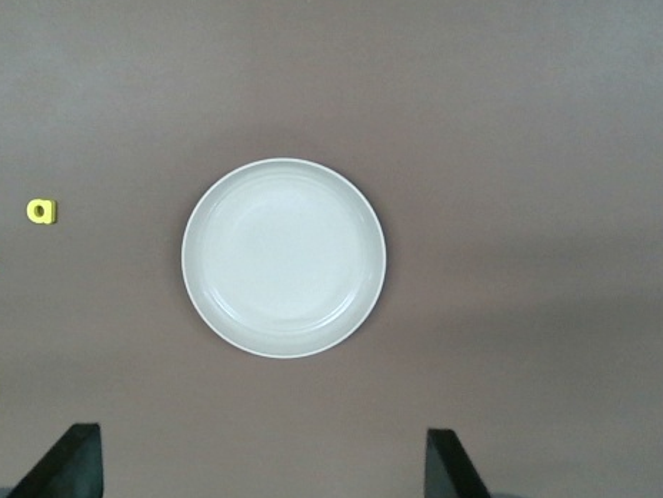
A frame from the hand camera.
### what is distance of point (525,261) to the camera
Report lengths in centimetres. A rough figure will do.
57

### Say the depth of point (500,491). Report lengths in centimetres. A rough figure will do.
62

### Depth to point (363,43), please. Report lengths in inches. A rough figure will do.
21

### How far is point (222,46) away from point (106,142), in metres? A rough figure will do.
0.15

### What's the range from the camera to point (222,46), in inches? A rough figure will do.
20

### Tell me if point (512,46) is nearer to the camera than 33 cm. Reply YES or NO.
NO

